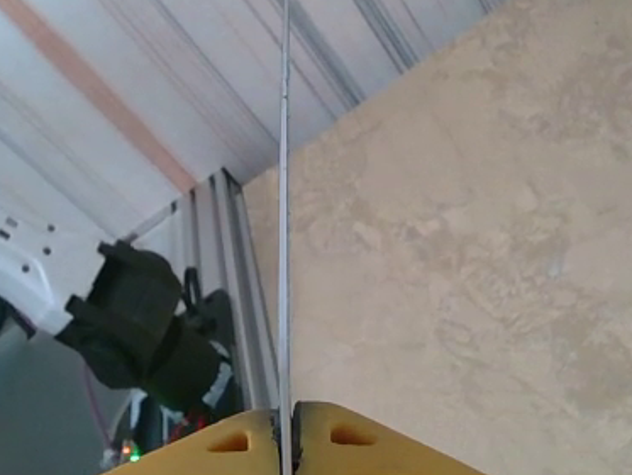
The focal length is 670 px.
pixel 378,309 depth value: 51.3 cm
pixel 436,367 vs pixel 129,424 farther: pixel 129,424
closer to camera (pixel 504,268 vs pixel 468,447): pixel 468,447
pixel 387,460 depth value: 7.6 cm
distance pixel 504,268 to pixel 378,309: 9.9 cm
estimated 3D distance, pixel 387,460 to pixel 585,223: 41.7 cm
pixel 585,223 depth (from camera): 45.4 cm
